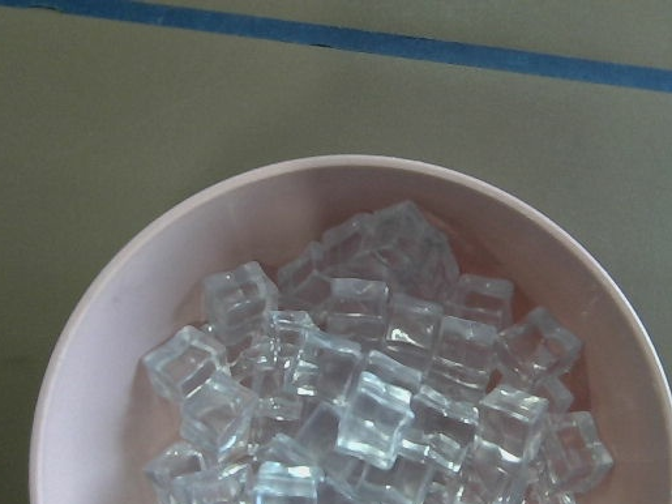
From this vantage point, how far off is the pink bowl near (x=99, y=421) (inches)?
8.5 inches
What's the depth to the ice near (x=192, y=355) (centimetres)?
23.6 centimetres
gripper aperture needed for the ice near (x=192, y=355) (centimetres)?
2.9 centimetres
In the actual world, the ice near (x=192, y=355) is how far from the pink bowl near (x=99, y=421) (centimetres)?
4.0 centimetres
